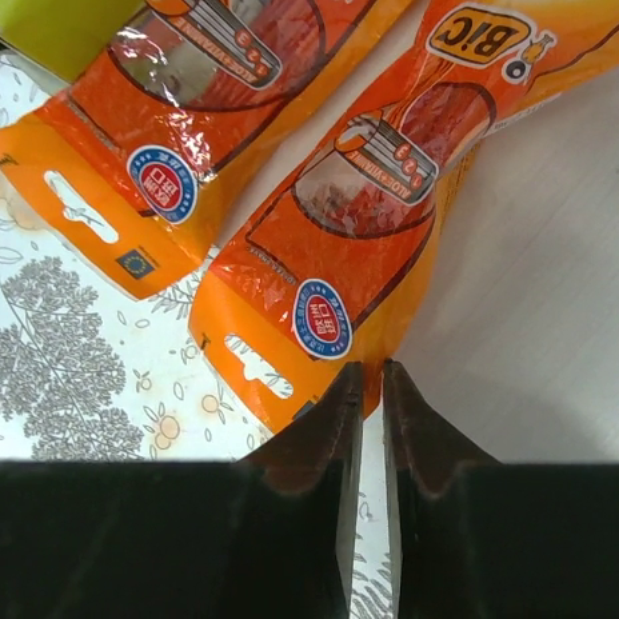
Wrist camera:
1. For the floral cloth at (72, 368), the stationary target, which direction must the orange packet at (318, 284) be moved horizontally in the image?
Left
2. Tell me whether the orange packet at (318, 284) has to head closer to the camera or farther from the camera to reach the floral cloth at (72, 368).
Farther
